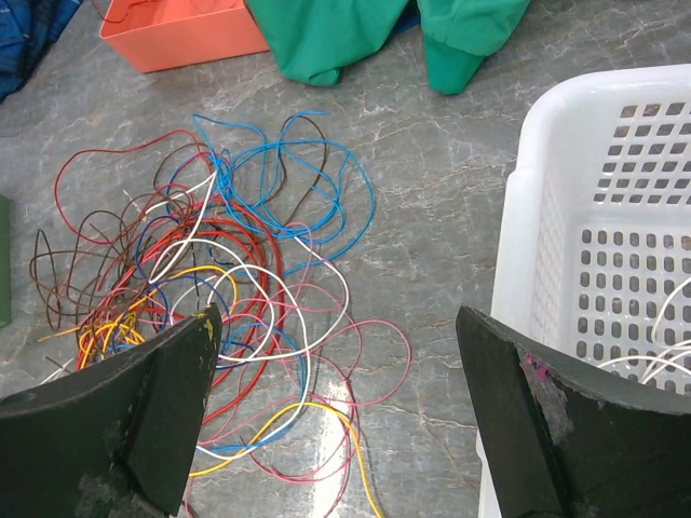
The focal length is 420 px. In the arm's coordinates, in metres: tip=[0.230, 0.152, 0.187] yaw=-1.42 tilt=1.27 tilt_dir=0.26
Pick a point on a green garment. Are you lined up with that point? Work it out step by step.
Green garment: pixel (315, 37)
Spot straight below the gripper: (421, 375)
Error right in the image ≈ -0.064 m
Error up in the image ≈ 0.303 m
Image right, in the arm's axes = (cos(yaw), sin(yaw)) = (cos(-1.42), sin(-1.42)) = (0.150, -0.989)
Image up, in the arm's axes = (-sin(yaw), cos(yaw)) = (0.989, 0.150)
Move = error right · image right + error up · image up = -0.064 · (0.150, -0.989) + 0.303 · (0.989, 0.150) = (0.290, 0.109) m
New position = tip + move = (0.230, 0.152) + (0.290, 0.109) = (0.520, 0.261) m
Length of the move = √(0.290² + 0.109²) = 0.310 m
Lined up (within 0.02 m)? 0.310 ≥ 0.02, so no
